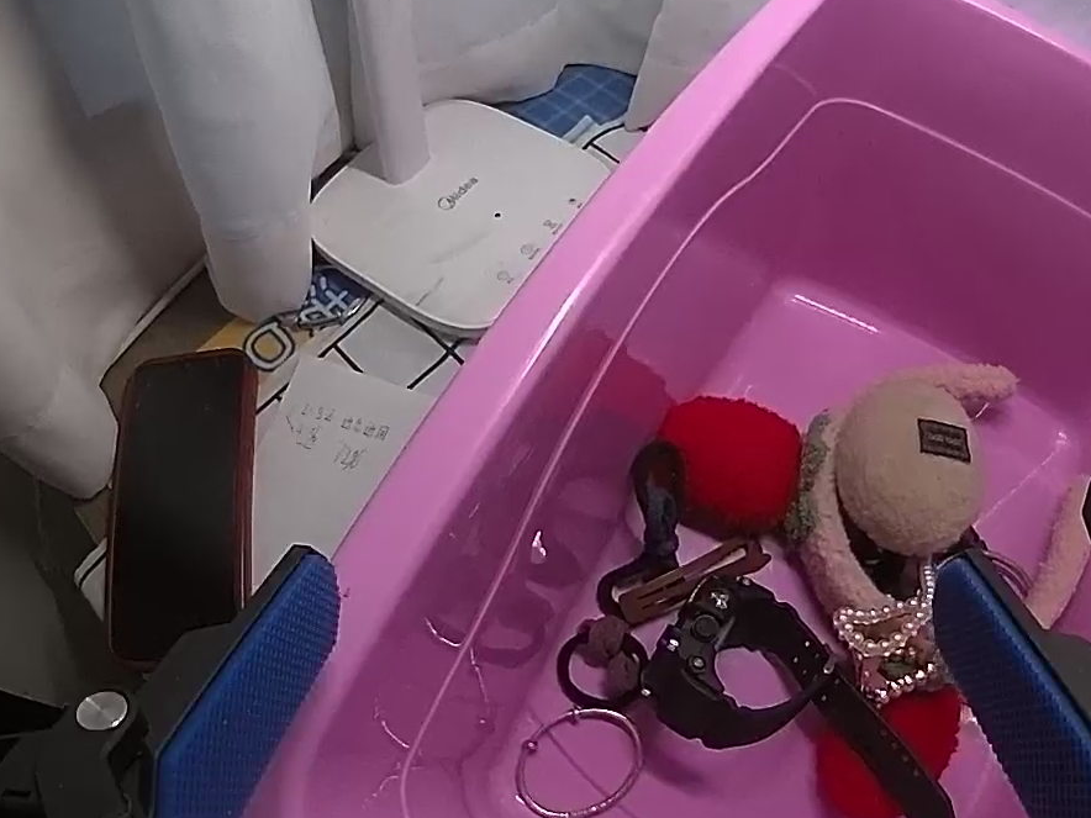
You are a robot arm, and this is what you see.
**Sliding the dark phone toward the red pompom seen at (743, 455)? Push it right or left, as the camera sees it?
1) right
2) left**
1) right

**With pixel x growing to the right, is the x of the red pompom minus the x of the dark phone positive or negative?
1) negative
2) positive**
2) positive

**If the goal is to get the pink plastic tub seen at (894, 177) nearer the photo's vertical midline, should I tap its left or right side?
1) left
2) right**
2) right

